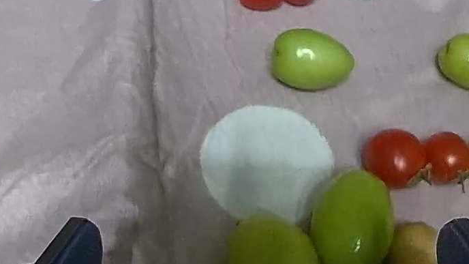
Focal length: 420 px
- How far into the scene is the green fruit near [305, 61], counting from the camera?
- Looks like 22.3 cm.
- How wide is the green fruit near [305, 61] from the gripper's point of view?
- The green fruit near [305, 61]: about 4.5 cm.
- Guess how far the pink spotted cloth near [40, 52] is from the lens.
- Approximately 23.5 cm.
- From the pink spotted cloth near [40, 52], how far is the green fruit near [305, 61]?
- My estimate is 16.3 cm.
